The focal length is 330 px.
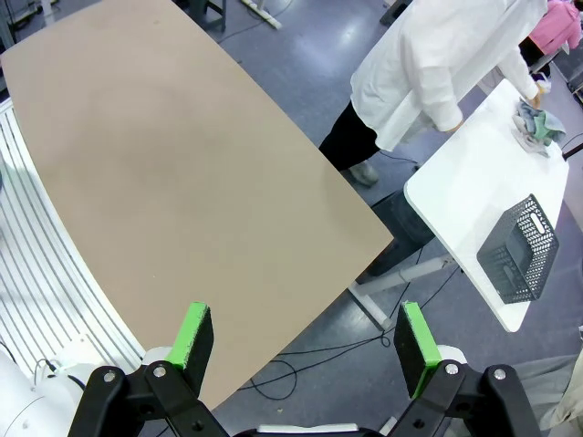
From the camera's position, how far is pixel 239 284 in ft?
2.143

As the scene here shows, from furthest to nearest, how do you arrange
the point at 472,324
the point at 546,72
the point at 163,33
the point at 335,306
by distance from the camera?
1. the point at 546,72
2. the point at 472,324
3. the point at 335,306
4. the point at 163,33

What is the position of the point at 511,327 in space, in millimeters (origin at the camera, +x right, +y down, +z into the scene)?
(676, 330, 821)

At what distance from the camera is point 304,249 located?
71.9 cm

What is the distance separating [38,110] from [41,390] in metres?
0.678

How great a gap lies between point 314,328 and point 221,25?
2101mm

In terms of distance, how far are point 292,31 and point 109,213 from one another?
7.343 ft

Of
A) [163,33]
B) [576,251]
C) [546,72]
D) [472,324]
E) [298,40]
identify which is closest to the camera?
[163,33]

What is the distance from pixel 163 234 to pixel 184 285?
0.114 meters

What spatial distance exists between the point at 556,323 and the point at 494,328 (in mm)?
928

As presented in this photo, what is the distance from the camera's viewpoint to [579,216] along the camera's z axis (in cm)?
265.3

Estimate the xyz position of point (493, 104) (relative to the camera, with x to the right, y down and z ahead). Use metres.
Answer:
(0.880, -0.504, 1.204)

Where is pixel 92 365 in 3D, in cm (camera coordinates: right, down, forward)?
(-45.3, 33.1, 60.5)

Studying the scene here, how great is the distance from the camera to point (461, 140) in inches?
40.41

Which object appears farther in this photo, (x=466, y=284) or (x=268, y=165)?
(x=466, y=284)

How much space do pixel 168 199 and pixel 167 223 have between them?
53mm

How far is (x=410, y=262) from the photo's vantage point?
182.1 cm

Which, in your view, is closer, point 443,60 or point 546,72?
point 443,60

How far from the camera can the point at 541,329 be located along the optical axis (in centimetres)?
199.0

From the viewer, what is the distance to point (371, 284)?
1525 mm

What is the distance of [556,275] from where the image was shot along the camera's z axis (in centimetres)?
225.9

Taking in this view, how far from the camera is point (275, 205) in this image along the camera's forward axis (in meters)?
0.737

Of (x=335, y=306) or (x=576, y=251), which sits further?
(x=576, y=251)
